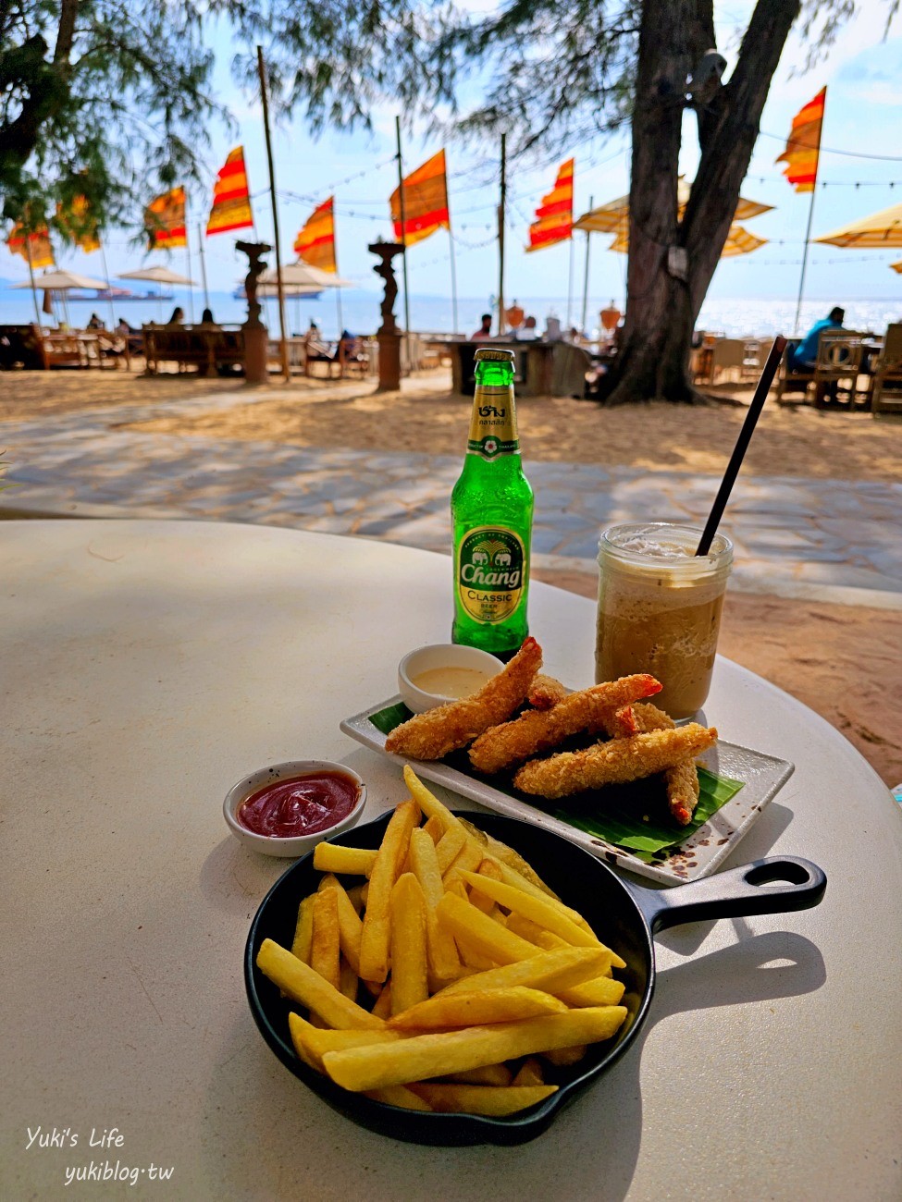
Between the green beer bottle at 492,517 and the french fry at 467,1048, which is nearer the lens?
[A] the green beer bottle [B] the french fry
B
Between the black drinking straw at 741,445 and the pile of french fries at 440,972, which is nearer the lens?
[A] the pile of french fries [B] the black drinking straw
A
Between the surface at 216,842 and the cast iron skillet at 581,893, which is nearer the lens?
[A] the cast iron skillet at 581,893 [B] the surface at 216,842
A
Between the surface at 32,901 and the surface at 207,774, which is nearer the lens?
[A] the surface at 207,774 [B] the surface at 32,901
B
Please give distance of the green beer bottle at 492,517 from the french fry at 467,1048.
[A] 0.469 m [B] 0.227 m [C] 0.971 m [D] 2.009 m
A
